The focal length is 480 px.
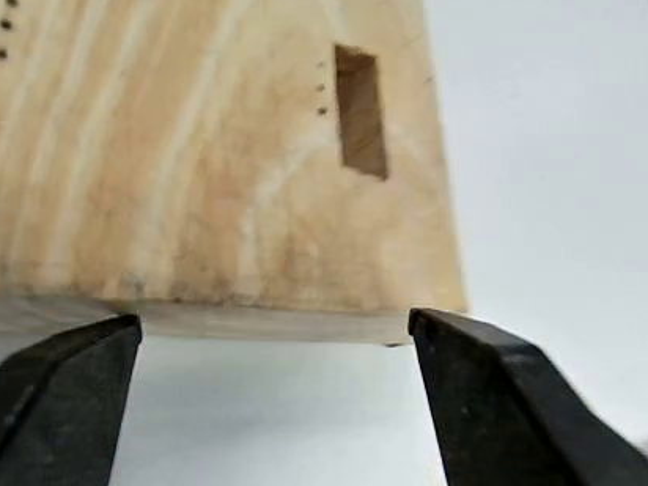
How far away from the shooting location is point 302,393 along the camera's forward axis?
0.124 metres

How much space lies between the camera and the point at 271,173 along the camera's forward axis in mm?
102

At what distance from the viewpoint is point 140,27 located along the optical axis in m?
0.103

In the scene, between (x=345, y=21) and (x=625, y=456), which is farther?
(x=345, y=21)

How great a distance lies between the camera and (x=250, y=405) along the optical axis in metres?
0.118

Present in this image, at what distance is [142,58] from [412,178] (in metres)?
0.068

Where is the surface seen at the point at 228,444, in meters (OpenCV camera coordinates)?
(-0.023, 0.049, 0.112)

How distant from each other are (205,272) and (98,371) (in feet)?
0.089

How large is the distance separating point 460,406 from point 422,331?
0.018m

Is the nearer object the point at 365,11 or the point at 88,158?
the point at 88,158

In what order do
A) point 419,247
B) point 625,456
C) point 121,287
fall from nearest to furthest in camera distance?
1. point 625,456
2. point 121,287
3. point 419,247

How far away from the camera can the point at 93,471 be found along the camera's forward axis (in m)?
0.073

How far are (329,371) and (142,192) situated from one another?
0.069 meters

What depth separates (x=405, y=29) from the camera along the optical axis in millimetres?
141

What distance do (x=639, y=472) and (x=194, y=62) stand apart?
10.5 cm

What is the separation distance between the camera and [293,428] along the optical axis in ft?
0.394

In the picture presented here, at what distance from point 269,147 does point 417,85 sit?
0.175ft

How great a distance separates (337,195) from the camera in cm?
10.8

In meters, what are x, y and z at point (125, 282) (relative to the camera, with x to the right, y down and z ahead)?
(-0.037, 0.007, 0.086)

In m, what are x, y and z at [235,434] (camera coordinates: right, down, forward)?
(-0.022, 0.047, 0.114)

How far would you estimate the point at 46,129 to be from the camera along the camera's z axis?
89mm

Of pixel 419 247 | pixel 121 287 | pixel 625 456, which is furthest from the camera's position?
pixel 419 247

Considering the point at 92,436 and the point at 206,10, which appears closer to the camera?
the point at 92,436
